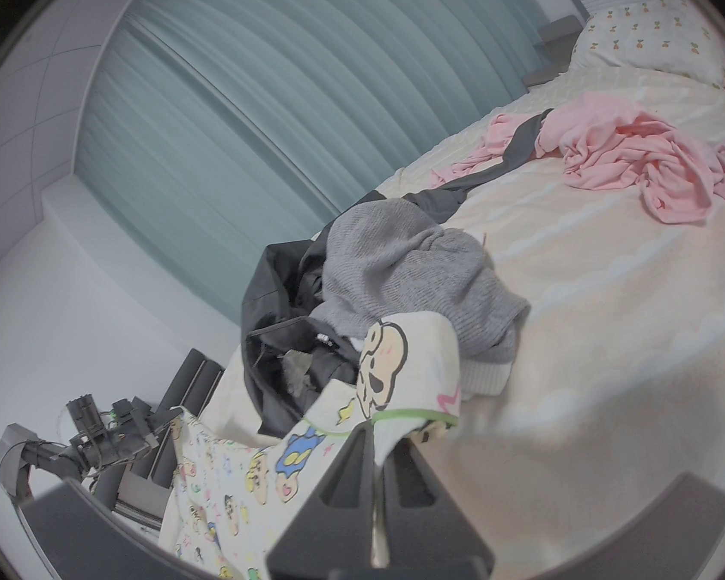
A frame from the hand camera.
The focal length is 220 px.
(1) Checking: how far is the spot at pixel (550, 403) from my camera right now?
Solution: 91 millimetres.
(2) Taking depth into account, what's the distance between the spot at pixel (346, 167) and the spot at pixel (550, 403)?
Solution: 1331 millimetres.
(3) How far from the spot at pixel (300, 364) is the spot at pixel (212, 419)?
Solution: 507 millimetres.
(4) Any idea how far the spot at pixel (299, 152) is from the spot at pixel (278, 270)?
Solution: 1130 millimetres.
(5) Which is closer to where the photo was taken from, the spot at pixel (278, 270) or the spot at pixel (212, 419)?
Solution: The spot at pixel (278, 270).
